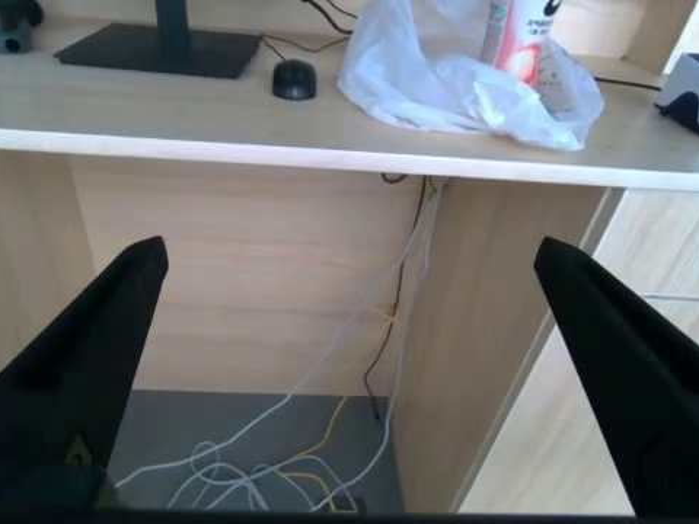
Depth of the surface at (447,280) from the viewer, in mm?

924 mm.

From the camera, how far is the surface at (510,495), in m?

0.83 m.

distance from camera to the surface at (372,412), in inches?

52 in.

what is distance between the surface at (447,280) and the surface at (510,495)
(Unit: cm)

39 cm.

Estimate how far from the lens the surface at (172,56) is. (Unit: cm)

61 cm.

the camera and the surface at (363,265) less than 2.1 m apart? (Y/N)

Y.

